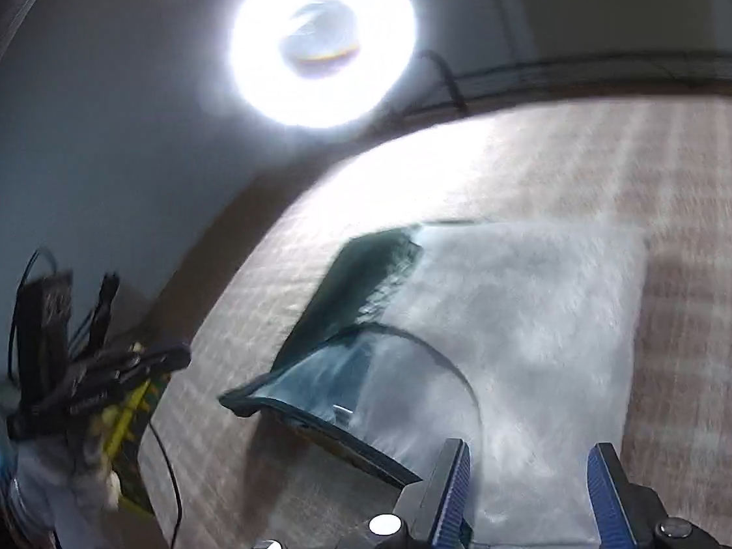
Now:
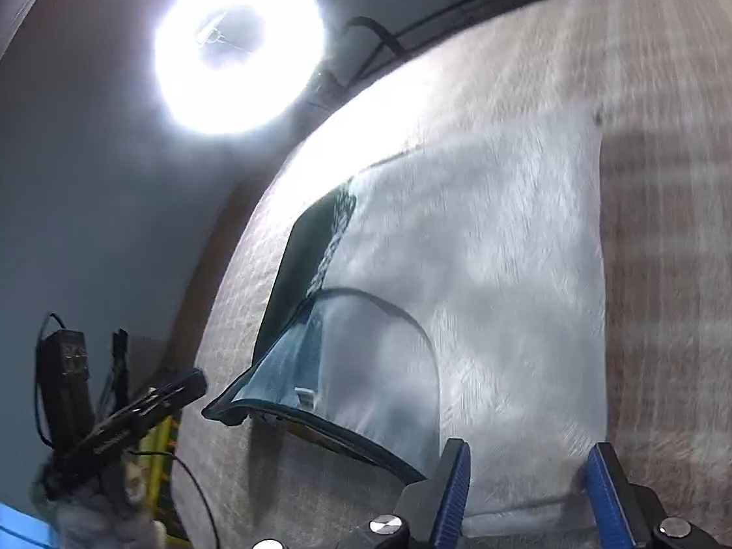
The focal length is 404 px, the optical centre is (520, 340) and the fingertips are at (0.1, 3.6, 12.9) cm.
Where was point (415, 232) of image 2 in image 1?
[475, 299]
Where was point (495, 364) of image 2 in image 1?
[534, 431]
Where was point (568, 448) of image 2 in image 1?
[585, 506]
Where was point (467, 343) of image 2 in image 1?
[511, 408]
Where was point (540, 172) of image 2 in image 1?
[595, 279]
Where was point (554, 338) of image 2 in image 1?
[585, 420]
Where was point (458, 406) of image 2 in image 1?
[499, 458]
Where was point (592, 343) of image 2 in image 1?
[614, 431]
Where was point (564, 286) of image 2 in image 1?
[600, 381]
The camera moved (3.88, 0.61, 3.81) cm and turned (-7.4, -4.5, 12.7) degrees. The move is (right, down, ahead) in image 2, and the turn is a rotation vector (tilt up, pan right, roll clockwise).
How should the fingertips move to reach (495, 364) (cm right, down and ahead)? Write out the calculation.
Match in image 1: (534, 431)
Lens distortion: small
Without the rotation = (534, 431) rotated by (7.4, 4.5, -12.7) degrees = (579, 370)
Shift in x = 579 - 495 = 84 px
Pixels from centre = 579 - 520 = 59 px
Depth = (focal length · move right - pixels from centre · move ahead) / shift = (404 · 3.88 - 59 · 3.81) / 84 = (1567.52 - 224.79) / 84 = 1342.73 / 84 = 16.0 cm
Right of the camera = (x - centre x) · depth / focal length = (495 - 520) · 16.0 / 404 = -1.0 cm
Down from the camera = (y - centre y) · depth / focal length = (364 - 340) · 16.0 / 404 = 1.0 cm
Offset = (right, down, depth) - fingertips = (-1.0, 1.0, 16.0) - (0.1, 3.6, 12.9) = (-1.1, -2.6, 3.1) cm
Between the fingers? no
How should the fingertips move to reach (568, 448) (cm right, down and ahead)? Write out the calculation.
Match in image 1: (585, 506)
Lens distortion: too large to triangulate
Depth by eye ≈ 13.1 cm
Right of the camera = (x - centre x) · depth / focal length = (568 - 520) · 13.1 / 404 = 1.6 cm
Down from the camera = (y - centre y) · depth / focal length = (448 - 340) · 13.1 / 404 = 3.5 cm
Offset = (right, down, depth) - fingertips = (1.6, 3.5, 13.1) - (0.1, 3.6, 12.9) = (1.5, -0.1, 0.2) cm
Between the fingers? yes
